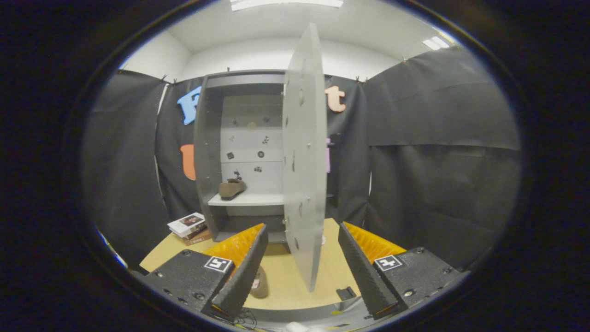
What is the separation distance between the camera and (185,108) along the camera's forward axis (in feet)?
2.337

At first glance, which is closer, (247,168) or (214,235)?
(214,235)

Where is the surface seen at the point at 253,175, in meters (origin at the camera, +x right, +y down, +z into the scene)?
(-0.102, 0.010, 0.327)

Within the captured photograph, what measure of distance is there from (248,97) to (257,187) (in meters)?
0.249

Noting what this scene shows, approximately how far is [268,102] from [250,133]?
0.098 m

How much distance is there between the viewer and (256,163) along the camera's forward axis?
1.074 ft

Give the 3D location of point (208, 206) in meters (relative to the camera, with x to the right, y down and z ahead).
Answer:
(-0.155, 0.068, 0.218)

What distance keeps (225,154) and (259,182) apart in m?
0.108

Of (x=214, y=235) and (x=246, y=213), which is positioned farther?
(x=246, y=213)

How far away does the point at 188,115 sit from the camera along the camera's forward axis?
725 millimetres

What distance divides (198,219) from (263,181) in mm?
194

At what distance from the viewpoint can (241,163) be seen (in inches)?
12.60

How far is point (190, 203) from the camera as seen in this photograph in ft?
2.463

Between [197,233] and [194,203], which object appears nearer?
[197,233]

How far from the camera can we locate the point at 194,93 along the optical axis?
71.3 centimetres

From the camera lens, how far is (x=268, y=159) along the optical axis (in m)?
0.332

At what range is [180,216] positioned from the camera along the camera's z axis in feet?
2.426
